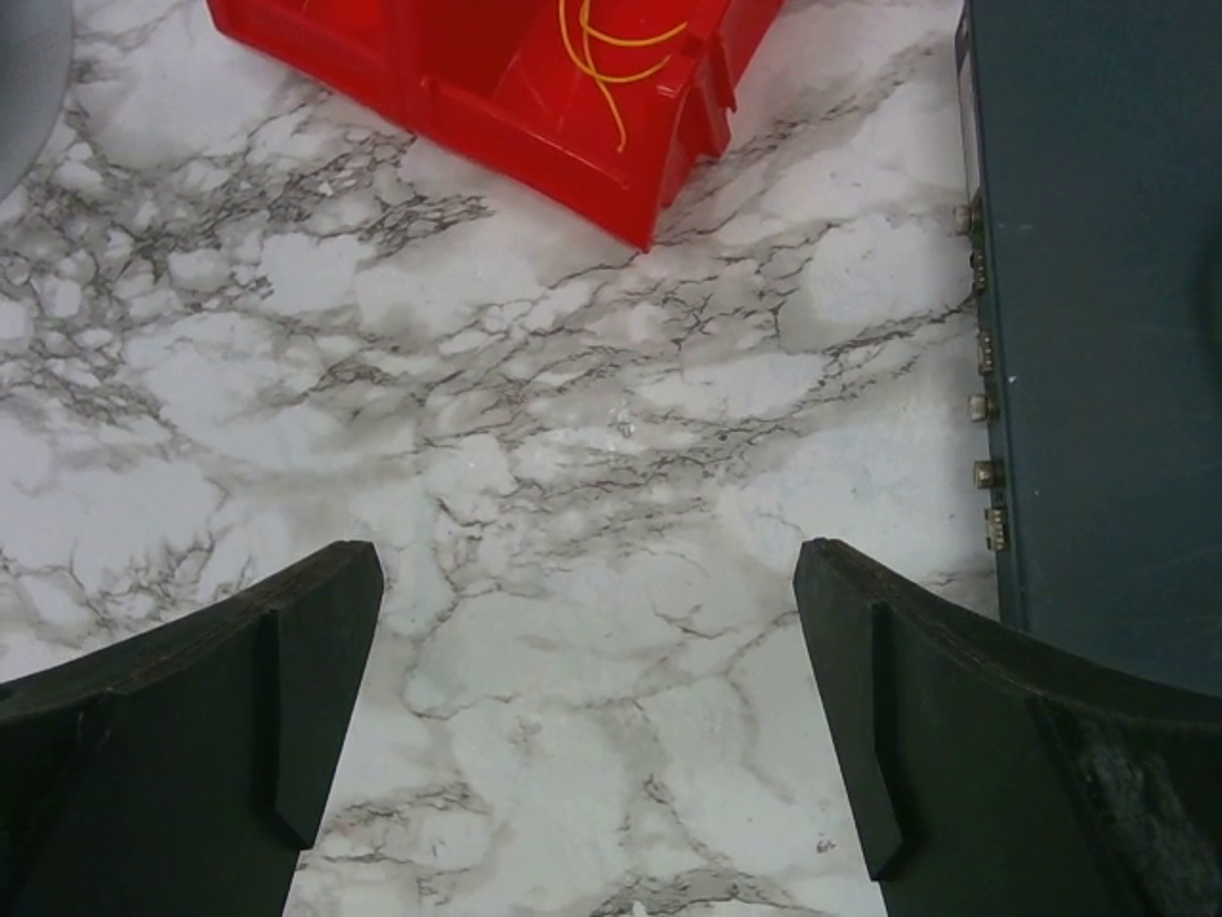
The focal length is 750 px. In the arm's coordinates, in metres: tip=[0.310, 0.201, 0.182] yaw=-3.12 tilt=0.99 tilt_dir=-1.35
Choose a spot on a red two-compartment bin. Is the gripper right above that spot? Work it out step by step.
Red two-compartment bin: at (592, 100)
Spot straight below the gripper: (716, 543)
Offset right in the picture ≈ -0.047 m
Offset up in the picture ≈ 0.193 m
Picture right, in the arm's axes = (cos(yaw), sin(yaw)) = (cos(-3.12), sin(-3.12)) = (-1.000, -0.022)
Picture up, in the arm's axes = (-sin(yaw), cos(yaw)) = (0.022, -1.000)
Move = offset right × picture right + offset up × picture up = -0.047 × (-1.000, -0.022) + 0.193 × (0.022, -1.000) = (0.051, -0.192) m
Goal = tip + move = (0.310, 0.201) + (0.051, -0.192) = (0.361, 0.009) m
Distance to move = √(0.051² + (-0.192)²) = 0.199 m
Lined up (within 0.02 m)? 0.199 ≥ 0.02, so no
